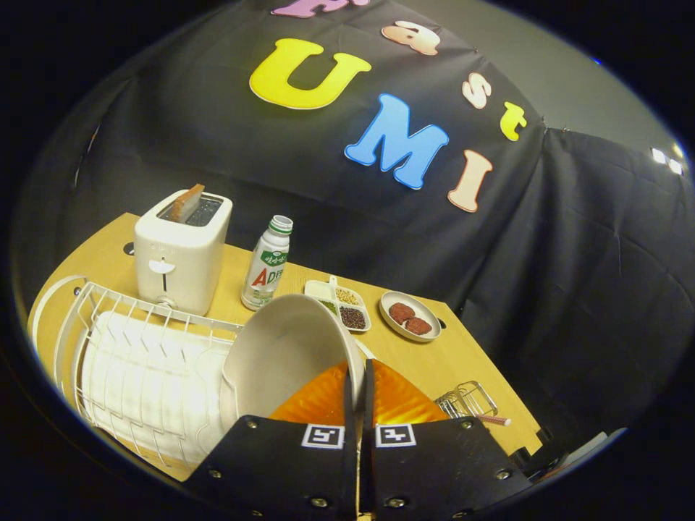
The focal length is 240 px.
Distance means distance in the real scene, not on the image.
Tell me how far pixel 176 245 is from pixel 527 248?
49.78 inches

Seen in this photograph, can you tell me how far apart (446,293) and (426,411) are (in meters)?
1.10

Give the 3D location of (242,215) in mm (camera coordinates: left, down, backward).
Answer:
(311, -152, -641)

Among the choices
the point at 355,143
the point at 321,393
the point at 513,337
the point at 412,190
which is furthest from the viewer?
the point at 513,337

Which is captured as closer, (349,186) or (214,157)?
(214,157)

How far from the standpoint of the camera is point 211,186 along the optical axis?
0.55m

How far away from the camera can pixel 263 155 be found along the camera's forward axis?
55.8 centimetres

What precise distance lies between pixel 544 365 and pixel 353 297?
95.0cm

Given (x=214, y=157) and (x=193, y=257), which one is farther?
(x=214, y=157)

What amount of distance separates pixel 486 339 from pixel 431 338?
0.68 m

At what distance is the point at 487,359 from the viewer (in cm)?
60.1

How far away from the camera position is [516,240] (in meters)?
0.94

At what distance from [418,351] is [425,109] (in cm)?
82.8

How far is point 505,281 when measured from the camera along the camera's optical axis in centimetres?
96.1

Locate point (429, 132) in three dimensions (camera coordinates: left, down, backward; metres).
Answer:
(-0.260, -0.489, -0.639)

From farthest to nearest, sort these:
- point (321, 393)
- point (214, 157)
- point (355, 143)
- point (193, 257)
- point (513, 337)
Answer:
1. point (513, 337)
2. point (355, 143)
3. point (214, 157)
4. point (193, 257)
5. point (321, 393)

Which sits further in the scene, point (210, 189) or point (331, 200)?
point (331, 200)

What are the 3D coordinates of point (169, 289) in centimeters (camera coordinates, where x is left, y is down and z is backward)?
(23.8, 4.0, -24.9)

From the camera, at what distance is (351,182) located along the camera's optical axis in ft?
2.25

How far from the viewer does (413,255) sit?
903mm

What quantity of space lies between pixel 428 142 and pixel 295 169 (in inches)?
17.43

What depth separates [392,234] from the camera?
2.718 ft

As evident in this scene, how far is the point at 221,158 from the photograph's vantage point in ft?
1.70
